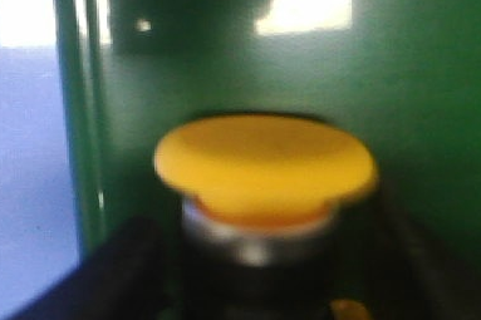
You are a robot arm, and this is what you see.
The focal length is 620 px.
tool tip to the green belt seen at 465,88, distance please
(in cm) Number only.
5.5
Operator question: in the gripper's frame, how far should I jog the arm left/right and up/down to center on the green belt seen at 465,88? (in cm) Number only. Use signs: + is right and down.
4.0, -3.4
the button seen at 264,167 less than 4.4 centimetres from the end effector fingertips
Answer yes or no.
Yes.
